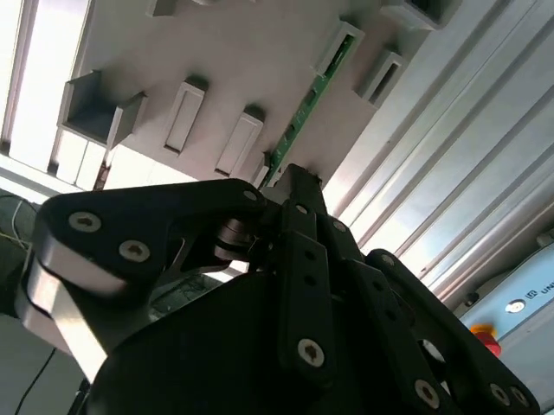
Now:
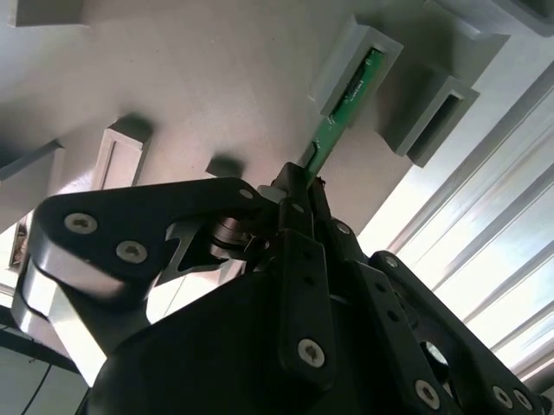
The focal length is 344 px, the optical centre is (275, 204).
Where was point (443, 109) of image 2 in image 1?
[390, 72]
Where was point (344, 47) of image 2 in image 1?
[332, 34]
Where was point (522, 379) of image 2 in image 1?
[459, 283]
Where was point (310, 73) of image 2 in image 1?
[310, 50]
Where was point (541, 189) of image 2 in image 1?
[460, 132]
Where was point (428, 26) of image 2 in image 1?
[382, 22]
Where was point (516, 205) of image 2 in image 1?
[444, 143]
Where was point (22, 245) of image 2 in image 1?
[100, 174]
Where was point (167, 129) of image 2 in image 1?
[217, 85]
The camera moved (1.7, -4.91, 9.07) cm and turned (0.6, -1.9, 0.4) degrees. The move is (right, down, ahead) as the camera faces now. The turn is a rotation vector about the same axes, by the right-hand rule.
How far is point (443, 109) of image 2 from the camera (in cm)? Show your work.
Same point in image 1: (390, 72)
Lens distortion: small
With the camera's turn undone = (390, 72) rotated by (-0.6, 1.9, -0.4) degrees = (401, 74)
Parallax in x = 401 - 443 = -42 px
Pixels from centre = 401 - 275 = 126 px
Depth = (focal length * move right - pixels from centre * move ahead) / parallax = (344 * 1.7 - 126 * 9.07) / (-42) = (584.8 - 1142.82) / (-42) = -558.02 / (-42) = 13.3 cm
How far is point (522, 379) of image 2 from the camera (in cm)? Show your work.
Same point in image 1: (459, 283)
Lens distortion: small
With the camera's turn undone = (459, 283) rotated by (-0.6, 1.9, -0.4) degrees = (475, 287)
Parallax in y = 287 - 379 = -92 px
Pixels from centre = 287 - 204 = 83 px
Depth = (focal length * move down - pixels from centre * move ahead) / parallax = (344 * (-4.91) - 83 * 9.07) / (-92) = (-1689.04 - 752.81) / (-92) = -2441.85 / (-92) = 26.5 cm
